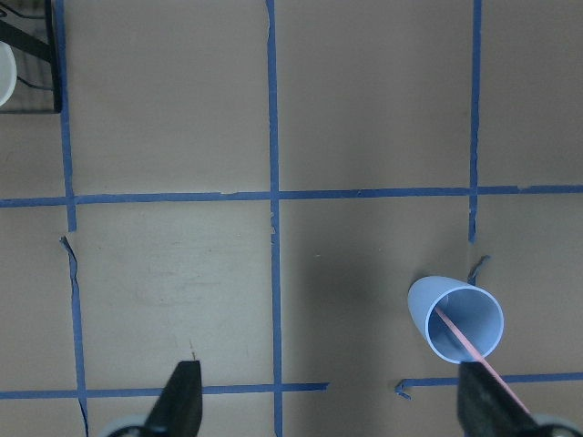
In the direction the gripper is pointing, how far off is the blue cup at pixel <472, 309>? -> 305 mm or so.
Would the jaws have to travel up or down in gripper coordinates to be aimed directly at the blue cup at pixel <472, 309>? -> Go down.
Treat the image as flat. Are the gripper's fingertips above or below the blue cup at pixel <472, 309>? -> In the image, the gripper's fingertips are below the blue cup at pixel <472, 309>.
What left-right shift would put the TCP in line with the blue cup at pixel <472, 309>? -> Roughly 187 mm to the right.
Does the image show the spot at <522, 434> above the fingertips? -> No.
